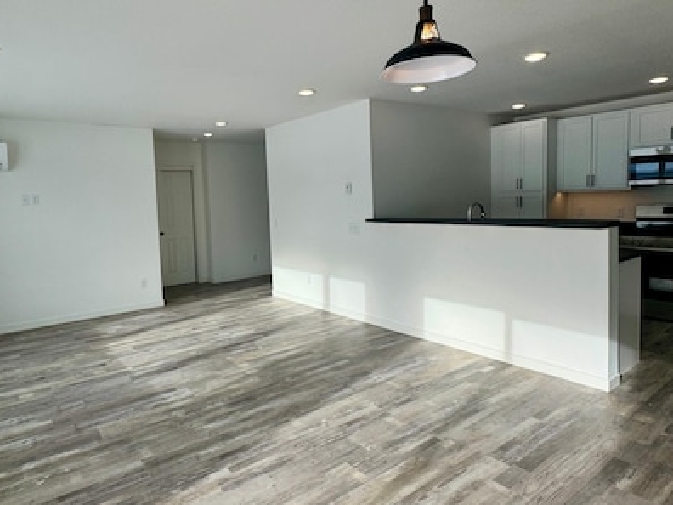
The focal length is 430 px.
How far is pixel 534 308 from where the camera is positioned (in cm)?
385

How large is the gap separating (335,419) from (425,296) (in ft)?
6.55

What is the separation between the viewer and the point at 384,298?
5.05 m

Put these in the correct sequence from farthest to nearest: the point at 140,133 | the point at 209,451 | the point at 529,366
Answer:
the point at 140,133, the point at 529,366, the point at 209,451

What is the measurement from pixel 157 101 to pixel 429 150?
3.29 meters

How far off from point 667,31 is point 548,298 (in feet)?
6.71

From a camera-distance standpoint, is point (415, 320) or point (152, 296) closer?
point (415, 320)

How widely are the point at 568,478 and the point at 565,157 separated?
4.66 meters

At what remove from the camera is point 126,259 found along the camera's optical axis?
18.7 feet

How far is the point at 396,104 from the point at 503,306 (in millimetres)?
2573

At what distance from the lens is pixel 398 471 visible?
2.45m

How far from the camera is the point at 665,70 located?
14.3 feet

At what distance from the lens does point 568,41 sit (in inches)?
131

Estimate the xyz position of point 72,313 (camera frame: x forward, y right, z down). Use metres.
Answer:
(5.31, -3.49, 0.80)

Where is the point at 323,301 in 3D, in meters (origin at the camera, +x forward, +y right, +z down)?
(5.86, -0.22, 0.64)

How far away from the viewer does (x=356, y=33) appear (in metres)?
2.82

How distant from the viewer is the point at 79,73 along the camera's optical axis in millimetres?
3212

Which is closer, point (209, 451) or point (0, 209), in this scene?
point (209, 451)

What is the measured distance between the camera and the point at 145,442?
2645 millimetres

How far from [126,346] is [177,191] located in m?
3.75

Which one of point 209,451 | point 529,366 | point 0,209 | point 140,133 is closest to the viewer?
point 209,451

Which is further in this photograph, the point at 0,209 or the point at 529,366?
the point at 0,209

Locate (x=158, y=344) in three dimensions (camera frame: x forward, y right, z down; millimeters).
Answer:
(4450, -1915, 969)
